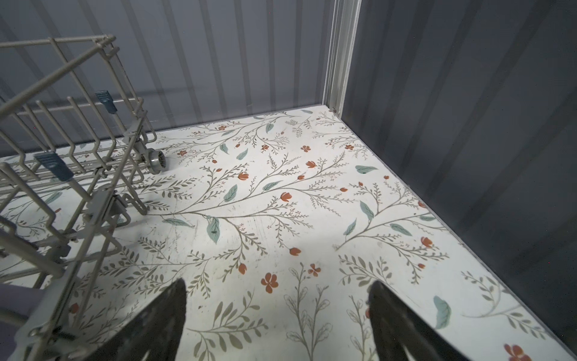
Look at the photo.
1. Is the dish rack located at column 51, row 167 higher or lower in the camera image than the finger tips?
Higher.
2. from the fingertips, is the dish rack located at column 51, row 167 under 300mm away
Yes.
